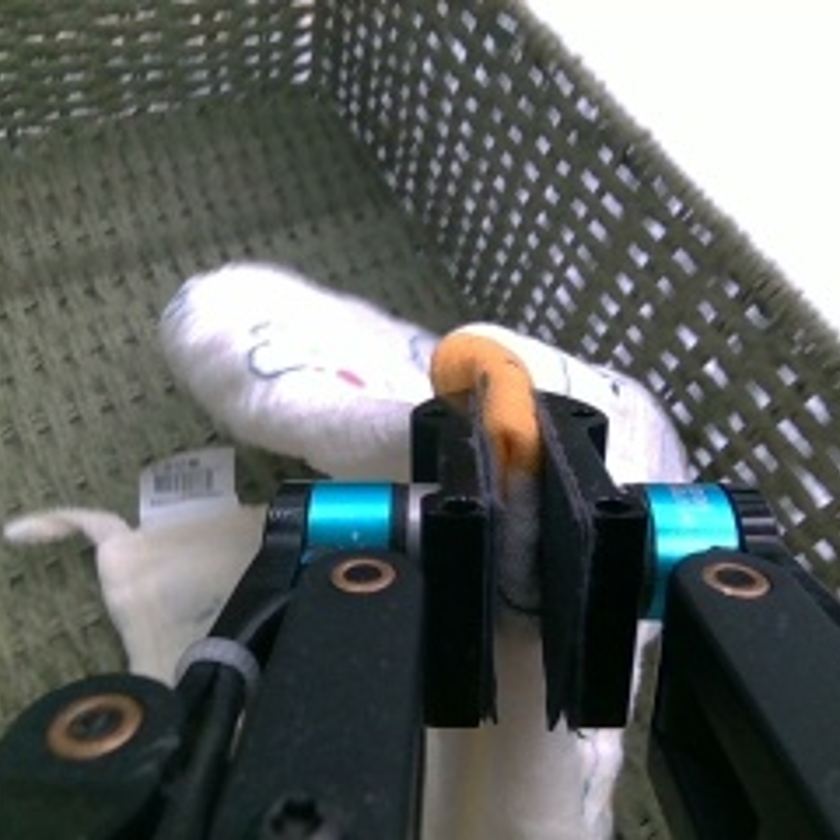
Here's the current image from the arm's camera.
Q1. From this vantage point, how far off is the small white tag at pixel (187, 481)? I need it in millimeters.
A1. 243

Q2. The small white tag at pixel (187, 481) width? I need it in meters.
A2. 0.029

